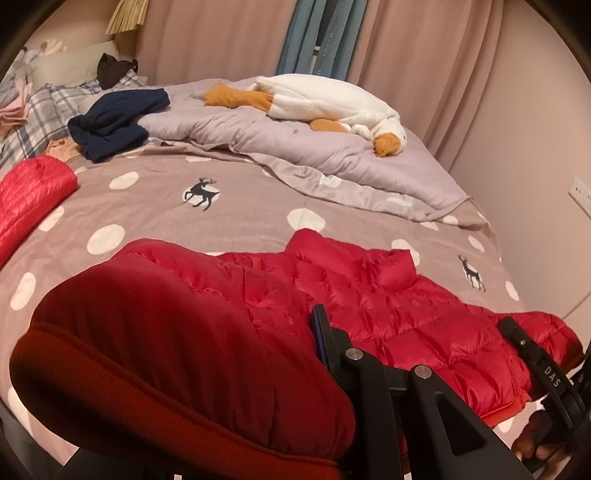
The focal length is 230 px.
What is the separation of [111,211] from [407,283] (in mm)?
500

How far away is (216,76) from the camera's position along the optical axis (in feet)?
3.310

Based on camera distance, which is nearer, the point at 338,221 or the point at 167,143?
the point at 338,221

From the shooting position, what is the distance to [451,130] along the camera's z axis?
1081 millimetres

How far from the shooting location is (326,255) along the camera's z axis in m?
0.293

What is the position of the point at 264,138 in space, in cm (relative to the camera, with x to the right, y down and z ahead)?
(-7.4, -27.6, 49.4)

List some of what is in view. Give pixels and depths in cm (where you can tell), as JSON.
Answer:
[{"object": "brown dotted deer blanket", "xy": [236, 218], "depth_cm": 36.6}, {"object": "lilac duvet", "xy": [295, 144], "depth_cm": 49.3}, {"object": "navy garment", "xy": [114, 122]}, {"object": "white goose plush", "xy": [332, 103], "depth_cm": 60.6}, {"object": "red puffer jacket", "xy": [373, 306]}]

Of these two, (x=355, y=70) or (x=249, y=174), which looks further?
(x=355, y=70)

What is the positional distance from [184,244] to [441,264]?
0.480 meters

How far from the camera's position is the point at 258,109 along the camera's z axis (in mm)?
604

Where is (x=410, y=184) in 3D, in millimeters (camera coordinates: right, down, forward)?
(323, -194, 563)

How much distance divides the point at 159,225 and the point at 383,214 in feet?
1.478

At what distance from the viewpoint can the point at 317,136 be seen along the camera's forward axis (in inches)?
20.56

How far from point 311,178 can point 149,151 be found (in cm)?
42.4

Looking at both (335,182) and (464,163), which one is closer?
(335,182)

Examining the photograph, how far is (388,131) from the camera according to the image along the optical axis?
68.2 centimetres

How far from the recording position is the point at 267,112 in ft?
2.029

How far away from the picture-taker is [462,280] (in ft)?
1.282
